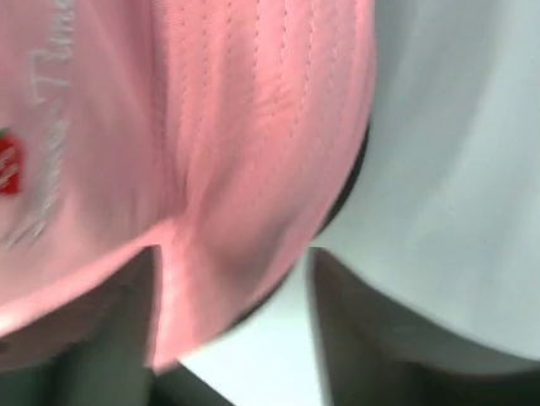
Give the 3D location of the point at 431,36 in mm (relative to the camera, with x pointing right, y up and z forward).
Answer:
(70, 73, 222)

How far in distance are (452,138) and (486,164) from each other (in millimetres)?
18

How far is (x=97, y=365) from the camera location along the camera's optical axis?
80 mm

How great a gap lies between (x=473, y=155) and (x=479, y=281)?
2.04 inches

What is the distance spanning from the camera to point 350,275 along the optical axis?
0.119 m

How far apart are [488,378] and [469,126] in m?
0.187

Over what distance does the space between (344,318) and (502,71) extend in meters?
0.154

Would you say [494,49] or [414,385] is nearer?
[414,385]

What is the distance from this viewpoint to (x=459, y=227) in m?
0.214

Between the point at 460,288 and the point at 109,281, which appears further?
the point at 460,288

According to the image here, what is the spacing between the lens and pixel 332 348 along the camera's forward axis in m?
0.112

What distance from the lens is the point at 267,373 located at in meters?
0.263

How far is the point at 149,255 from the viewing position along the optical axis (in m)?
0.135

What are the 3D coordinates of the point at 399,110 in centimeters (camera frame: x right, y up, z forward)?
(5.8, 4.2, 22.9)

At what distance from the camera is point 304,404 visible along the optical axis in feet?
0.823

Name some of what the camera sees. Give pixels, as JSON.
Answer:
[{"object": "pink hat", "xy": [80, 111]}]

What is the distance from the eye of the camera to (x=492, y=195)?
0.207m

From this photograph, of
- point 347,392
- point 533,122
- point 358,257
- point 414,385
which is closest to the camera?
point 414,385
